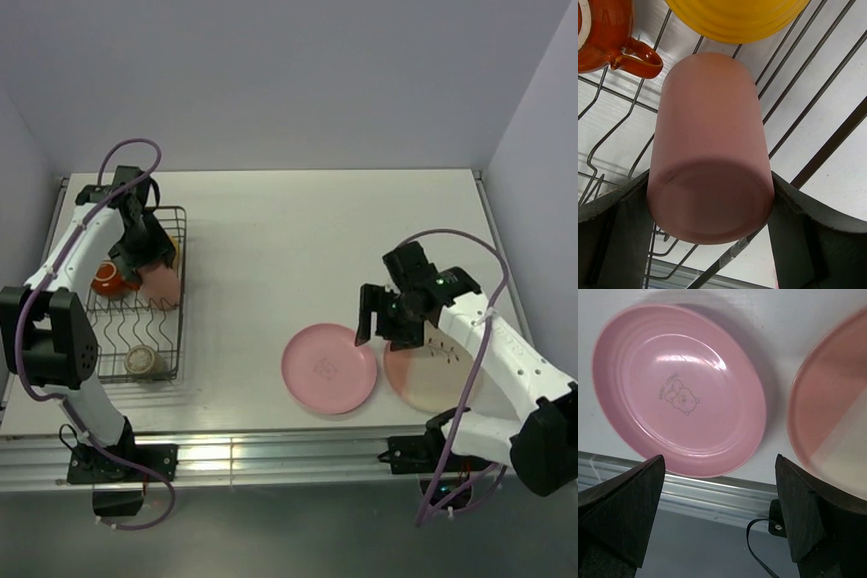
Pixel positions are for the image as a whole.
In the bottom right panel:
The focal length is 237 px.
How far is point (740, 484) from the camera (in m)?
0.328
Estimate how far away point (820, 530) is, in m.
0.075
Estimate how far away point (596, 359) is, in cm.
25.1
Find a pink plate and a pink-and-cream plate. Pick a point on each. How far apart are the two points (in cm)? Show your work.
Pink plate: pixel (680, 388), depth ≈ 26.7 cm
Pink-and-cream plate: pixel (858, 415), depth ≈ 22.0 cm
Difference across the image ≈ 17.9 cm
Depth difference = 26.7 - 22.0 = 4.7 cm
Straight-line distance = √(difference across the image² + depth difference²) = √(17.9² + 4.7²) = 18.5 cm
